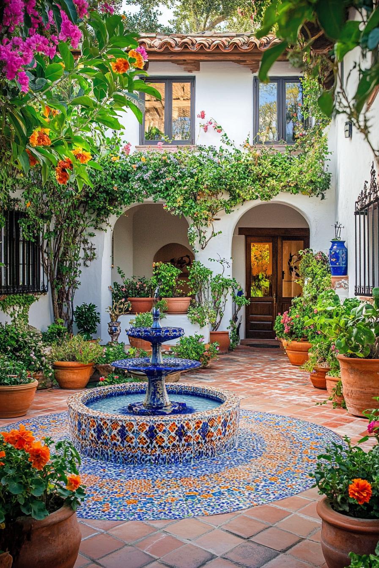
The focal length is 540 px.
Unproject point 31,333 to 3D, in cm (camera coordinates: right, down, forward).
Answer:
(-239, 75, 824)

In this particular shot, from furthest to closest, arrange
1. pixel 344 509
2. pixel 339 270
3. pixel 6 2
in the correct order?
pixel 339 270 > pixel 344 509 > pixel 6 2

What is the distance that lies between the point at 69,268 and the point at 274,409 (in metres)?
5.45

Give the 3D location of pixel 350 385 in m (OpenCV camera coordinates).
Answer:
(1.85, 1.17, 6.23)

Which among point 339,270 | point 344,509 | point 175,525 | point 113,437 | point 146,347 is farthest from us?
point 146,347

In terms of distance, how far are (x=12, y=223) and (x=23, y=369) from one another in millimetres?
3104

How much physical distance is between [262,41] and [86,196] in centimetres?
457

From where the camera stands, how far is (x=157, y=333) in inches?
219

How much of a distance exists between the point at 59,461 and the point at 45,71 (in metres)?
2.07

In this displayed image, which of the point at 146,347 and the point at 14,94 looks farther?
the point at 146,347

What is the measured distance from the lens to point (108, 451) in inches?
191

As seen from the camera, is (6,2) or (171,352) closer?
(6,2)

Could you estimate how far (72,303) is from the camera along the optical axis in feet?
36.0

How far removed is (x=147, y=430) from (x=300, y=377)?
191 inches

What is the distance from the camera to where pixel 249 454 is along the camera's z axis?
5.05m

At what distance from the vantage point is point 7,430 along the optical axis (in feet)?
18.6

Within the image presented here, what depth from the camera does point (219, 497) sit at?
3.96 m

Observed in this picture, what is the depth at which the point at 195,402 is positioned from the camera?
6.23 meters

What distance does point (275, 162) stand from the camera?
11047 mm

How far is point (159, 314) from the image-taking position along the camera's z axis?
582cm

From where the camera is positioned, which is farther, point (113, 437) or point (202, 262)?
point (202, 262)

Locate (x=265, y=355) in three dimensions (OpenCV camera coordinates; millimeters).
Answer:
(1627, 1528, 11641)

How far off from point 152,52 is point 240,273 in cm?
568
